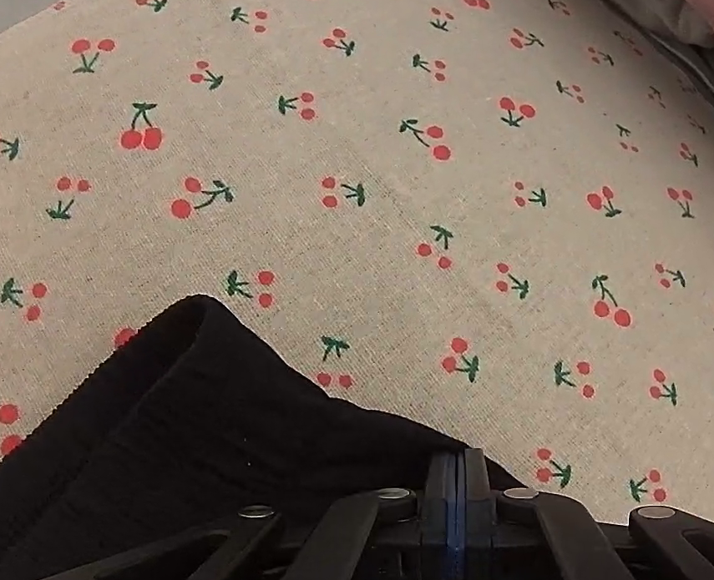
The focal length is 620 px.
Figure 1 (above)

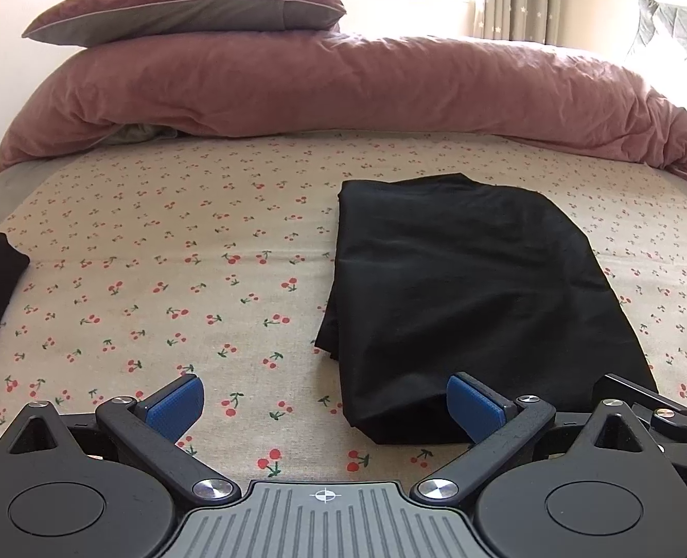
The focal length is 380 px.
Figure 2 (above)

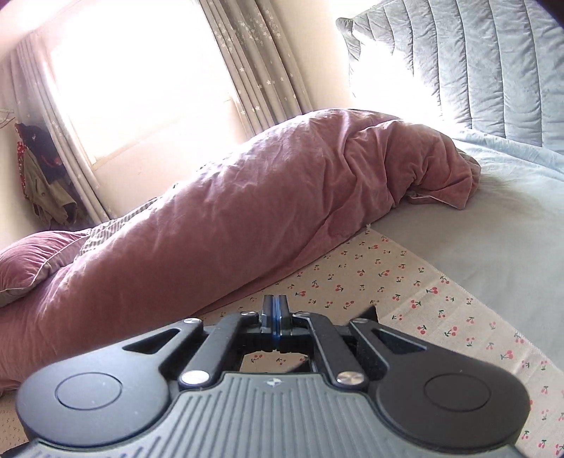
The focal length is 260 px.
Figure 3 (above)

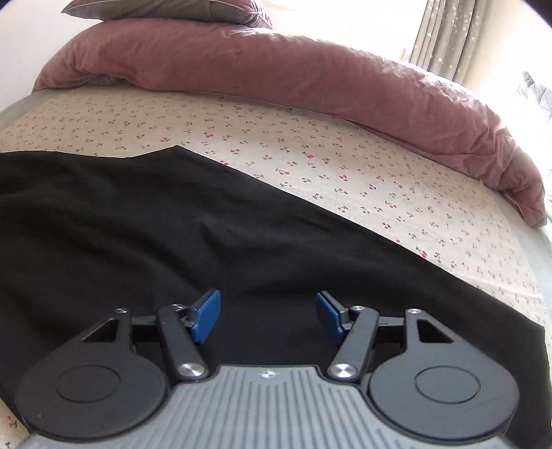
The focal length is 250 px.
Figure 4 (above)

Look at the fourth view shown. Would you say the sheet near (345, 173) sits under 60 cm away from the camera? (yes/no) Yes
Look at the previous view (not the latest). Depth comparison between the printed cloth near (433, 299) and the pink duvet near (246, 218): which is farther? The pink duvet is further.
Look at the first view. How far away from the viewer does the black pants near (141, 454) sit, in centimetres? Close to 12.6 cm.
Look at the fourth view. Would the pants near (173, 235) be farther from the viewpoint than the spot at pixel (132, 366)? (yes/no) Yes
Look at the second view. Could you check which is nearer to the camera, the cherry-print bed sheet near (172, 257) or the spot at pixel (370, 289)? The spot at pixel (370, 289) is in front.
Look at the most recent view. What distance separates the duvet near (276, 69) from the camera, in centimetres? Its depth is about 43.6 cm.
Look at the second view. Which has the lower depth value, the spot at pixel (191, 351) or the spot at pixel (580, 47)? The nearer one is the spot at pixel (191, 351).
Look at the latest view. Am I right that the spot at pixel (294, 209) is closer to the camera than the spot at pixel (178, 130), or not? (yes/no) Yes
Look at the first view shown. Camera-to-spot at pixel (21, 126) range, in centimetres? Roughly 16.1 cm from the viewpoint.
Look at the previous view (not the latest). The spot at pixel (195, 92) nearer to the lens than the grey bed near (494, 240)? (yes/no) No
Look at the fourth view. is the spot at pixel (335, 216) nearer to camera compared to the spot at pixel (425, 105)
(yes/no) Yes
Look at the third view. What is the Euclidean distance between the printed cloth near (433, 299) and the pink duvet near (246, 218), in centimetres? Close to 31.1 cm.
